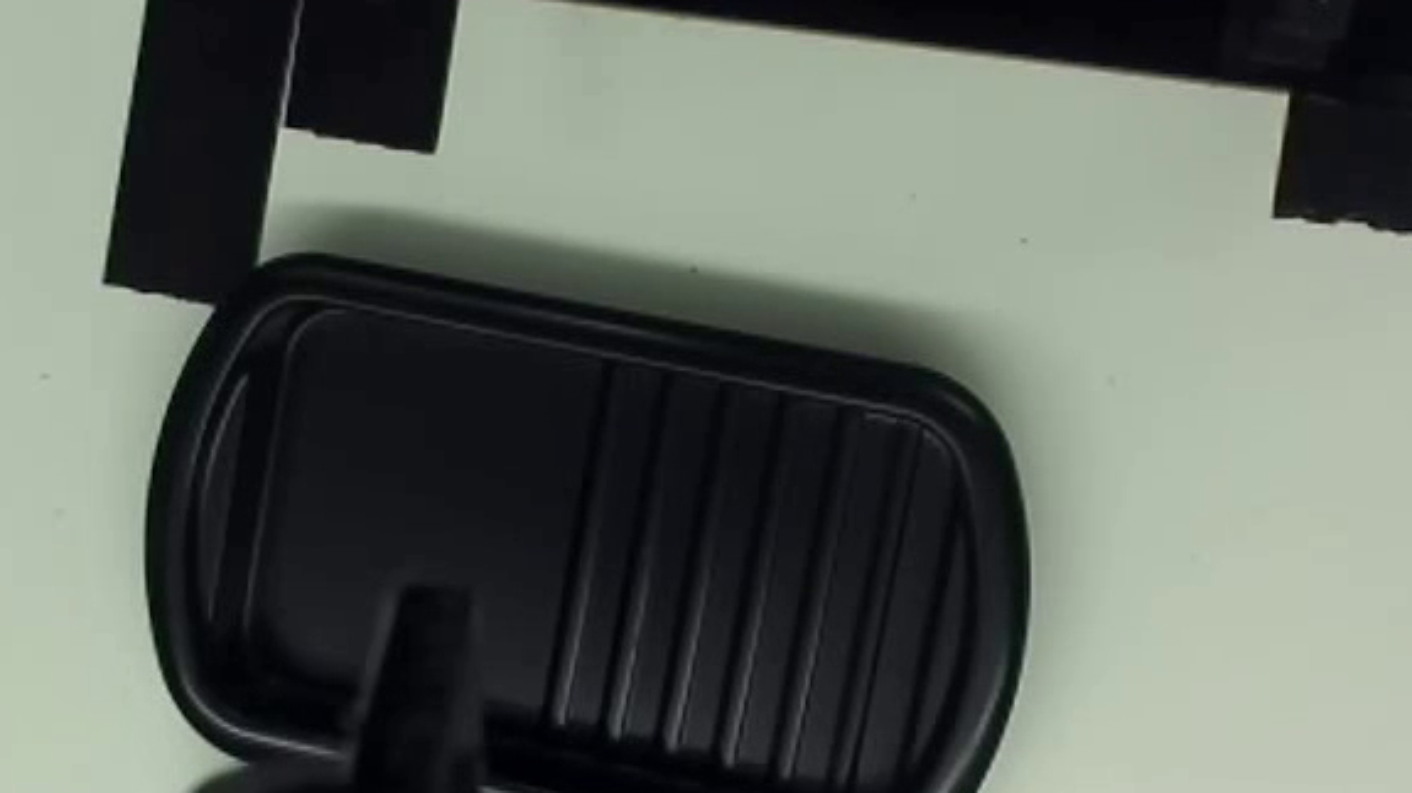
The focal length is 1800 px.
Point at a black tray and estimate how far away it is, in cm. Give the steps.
Position in the image: (715, 511)
Opposite edges: (152, 490), (1017, 663)
Apparent size = √((1017 − 152)² + (663 − 490)²) = 882 px
Actual size ≈ 25.7 cm
Distance = focal length × actual size / apparent size = 1800 × 25.7 / 882 = 52.4 cm
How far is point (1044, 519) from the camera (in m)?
0.521
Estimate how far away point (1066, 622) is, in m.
0.522
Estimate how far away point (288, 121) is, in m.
0.557
